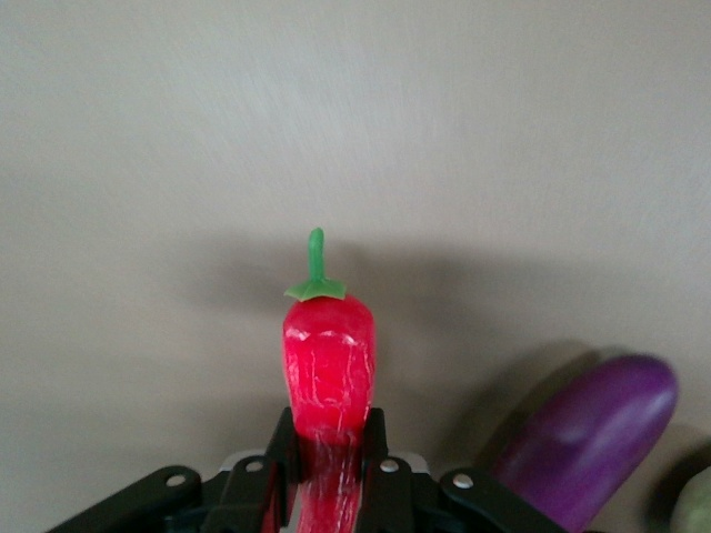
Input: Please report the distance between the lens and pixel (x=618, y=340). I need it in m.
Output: 0.186 metres
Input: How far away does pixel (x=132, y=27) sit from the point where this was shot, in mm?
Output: 166 millimetres
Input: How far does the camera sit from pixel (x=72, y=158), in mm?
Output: 175 millimetres
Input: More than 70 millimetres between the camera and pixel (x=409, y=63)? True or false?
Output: True
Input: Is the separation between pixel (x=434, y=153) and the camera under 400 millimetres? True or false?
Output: True
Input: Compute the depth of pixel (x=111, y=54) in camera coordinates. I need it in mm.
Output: 168 millimetres
